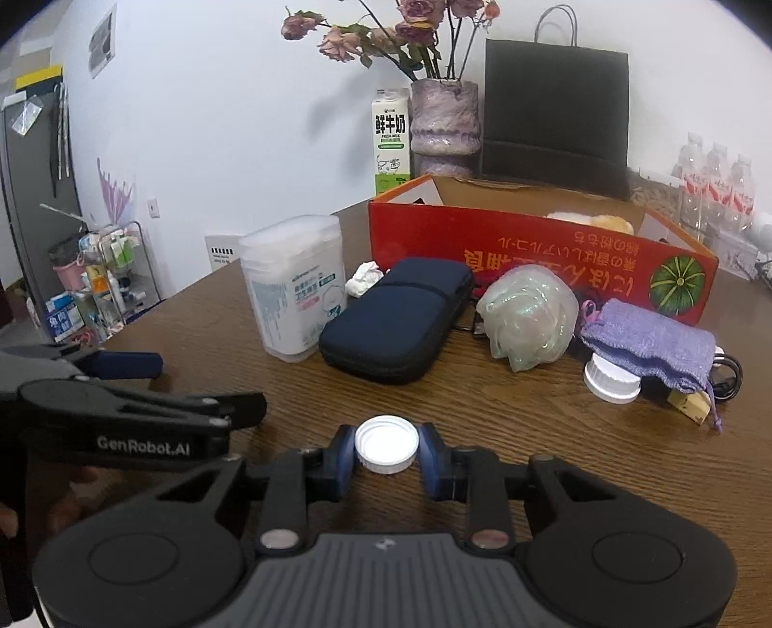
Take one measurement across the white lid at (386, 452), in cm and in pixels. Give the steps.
Real size ≈ 2.6 cm
Opposite edges: (386, 415), (386, 474)
Apparent size = 474 − 415 = 59 px
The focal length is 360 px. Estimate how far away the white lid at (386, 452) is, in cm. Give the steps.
Depth = focal length × real size ÷ apparent size = 360 × 2.6 ÷ 59 = 15.9 cm
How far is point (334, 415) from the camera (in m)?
0.19
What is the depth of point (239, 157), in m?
0.92
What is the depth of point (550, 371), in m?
0.21
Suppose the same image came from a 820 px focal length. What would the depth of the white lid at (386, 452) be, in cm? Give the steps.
Depth = focal length × real size ÷ apparent size = 820 × 2.6 ÷ 59 = 36.1 cm
